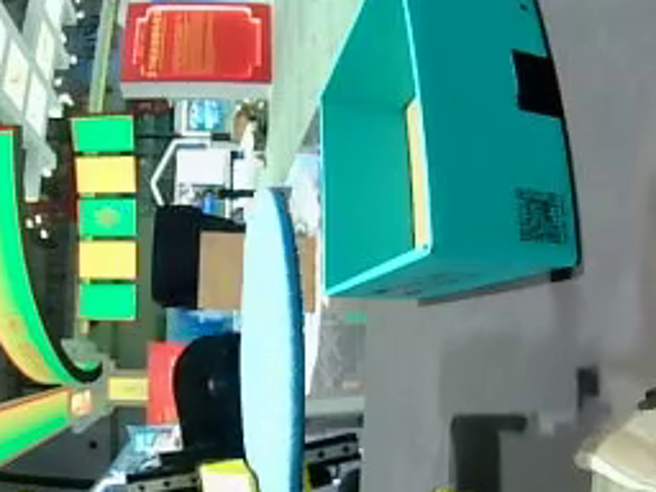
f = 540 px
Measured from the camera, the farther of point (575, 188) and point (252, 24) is point (252, 24).
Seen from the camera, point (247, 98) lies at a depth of 7.5 m.
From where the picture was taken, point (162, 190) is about 7.5 m away.
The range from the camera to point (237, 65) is 7.1 m.
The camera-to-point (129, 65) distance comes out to 7.1 m.
